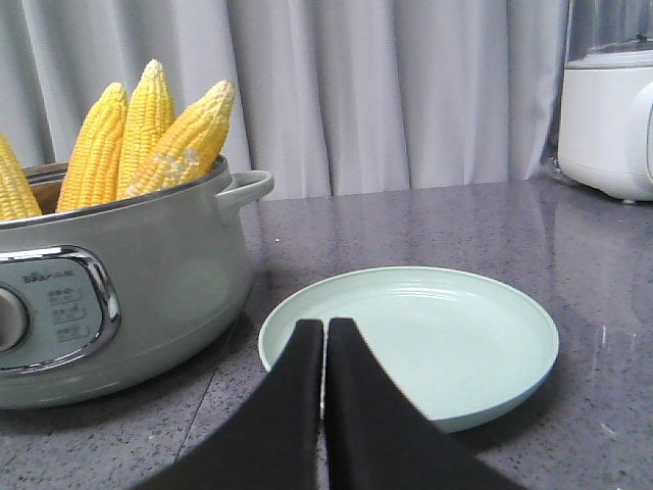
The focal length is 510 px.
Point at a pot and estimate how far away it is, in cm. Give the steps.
Pixel: (152, 295)
Endpoints: (109, 203), (160, 373)
Size in the image = sqrt((160 - 109)**2 + (373 - 203)**2) = 177 px
Physical size ~ 12.0 cm
Distance = focal length * physical size / size in the image = 510 * 12.0 / 177 = 34.6 cm
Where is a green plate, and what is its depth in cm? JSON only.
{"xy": [440, 327], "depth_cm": 38.1}
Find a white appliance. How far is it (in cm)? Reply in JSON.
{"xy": [612, 112], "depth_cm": 60.9}
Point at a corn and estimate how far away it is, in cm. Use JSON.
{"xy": [184, 138], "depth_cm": 39.6}
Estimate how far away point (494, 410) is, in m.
0.264
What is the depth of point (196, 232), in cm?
34.7
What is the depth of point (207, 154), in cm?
40.5
